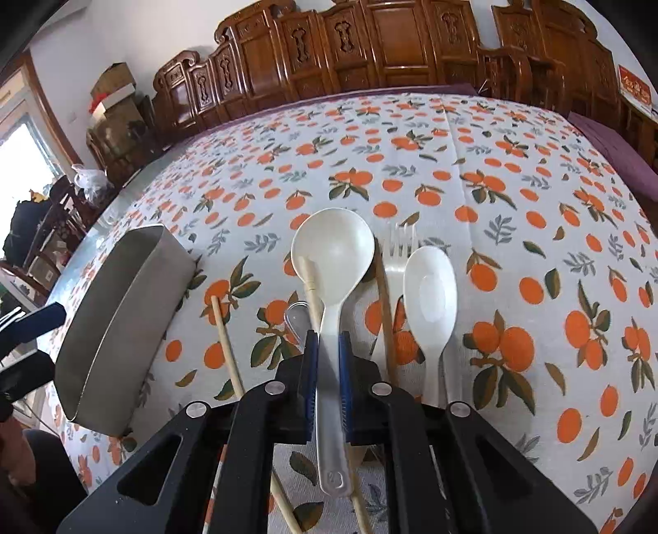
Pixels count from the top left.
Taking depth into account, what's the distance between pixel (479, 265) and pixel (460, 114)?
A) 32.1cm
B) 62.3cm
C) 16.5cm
A
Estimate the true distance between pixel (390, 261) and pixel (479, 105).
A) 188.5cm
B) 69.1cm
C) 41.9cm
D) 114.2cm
C
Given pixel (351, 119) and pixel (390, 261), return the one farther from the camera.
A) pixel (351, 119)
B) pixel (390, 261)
A
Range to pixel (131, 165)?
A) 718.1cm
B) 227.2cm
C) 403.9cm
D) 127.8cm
D
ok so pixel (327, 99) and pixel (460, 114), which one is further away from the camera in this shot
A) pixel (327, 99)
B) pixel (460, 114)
A
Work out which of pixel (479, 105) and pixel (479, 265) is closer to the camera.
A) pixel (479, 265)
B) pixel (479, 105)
A
